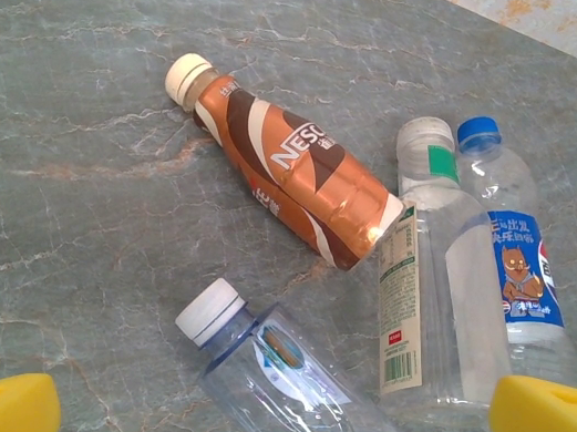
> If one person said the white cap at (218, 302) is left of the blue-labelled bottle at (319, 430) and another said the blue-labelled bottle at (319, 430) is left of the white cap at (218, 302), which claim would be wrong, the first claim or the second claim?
the second claim
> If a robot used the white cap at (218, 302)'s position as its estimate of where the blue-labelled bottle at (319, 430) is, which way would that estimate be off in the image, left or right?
left
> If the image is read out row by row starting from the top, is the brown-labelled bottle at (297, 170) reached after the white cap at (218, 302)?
no
